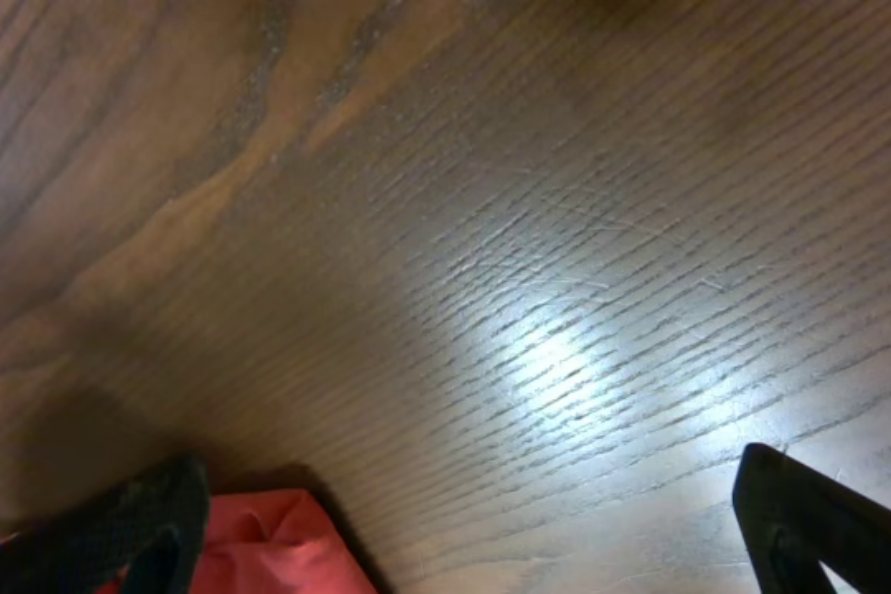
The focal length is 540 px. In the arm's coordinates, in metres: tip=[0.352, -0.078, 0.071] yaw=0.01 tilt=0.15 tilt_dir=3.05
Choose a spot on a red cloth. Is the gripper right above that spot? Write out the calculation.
Red cloth: pixel (276, 551)
Going straight down, the gripper lands at: (508, 302)
Offset right in the image ≈ -0.089 m
Offset up in the image ≈ -0.111 m
Image right, in the arm's axes = (cos(yaw), sin(yaw)) = (cos(0.01), sin(0.01)) = (1.000, 0.010)
Image up, in the arm's axes = (-sin(yaw), cos(yaw)) = (-0.010, 1.000)
Move = offset right * image right + offset up * image up = -0.089 * (1.000, 0.010) + (-0.111) * (-0.010, 1.000) = (-0.088, -0.112) m
New position = tip + move = (0.352, -0.078) + (-0.088, -0.112) = (0.264, -0.190) m
Length of the move = sqrt((-0.088)^2 + (-0.112)^2) = 0.142 m
Lined up (within 0.02 m)? 0.142 >= 0.02, so no
